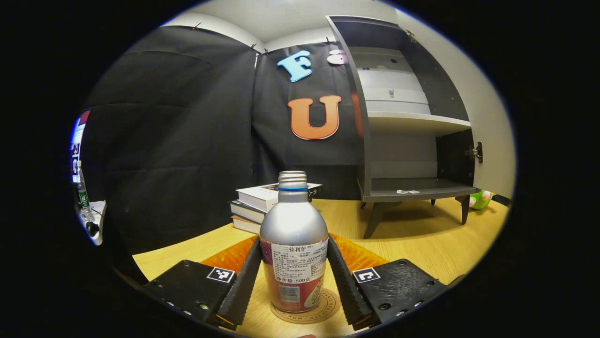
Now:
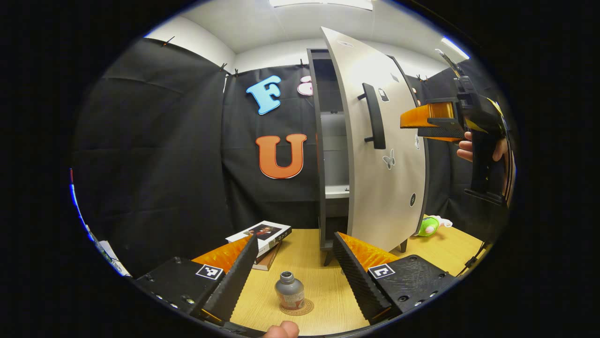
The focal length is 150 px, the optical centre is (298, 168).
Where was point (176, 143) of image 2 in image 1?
[204, 104]
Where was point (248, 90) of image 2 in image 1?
[279, 63]
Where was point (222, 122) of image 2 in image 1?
[253, 90]
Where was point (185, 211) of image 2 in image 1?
[204, 172]
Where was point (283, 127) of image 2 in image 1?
[316, 91]
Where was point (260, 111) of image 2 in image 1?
[292, 79]
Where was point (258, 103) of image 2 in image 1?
[289, 72]
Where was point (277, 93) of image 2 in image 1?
[308, 63]
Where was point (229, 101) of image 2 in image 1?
[261, 73]
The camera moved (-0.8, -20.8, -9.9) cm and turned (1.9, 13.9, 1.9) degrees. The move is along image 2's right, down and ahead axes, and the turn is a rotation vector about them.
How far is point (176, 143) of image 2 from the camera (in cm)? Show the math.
Same point in image 1: (204, 104)
Lens distortion: too large to triangulate
Depth by eye ≈ 61.0 cm
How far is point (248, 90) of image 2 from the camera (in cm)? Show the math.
Same point in image 1: (279, 63)
Lens distortion: too large to triangulate
Depth by eye ≈ 94.2 cm
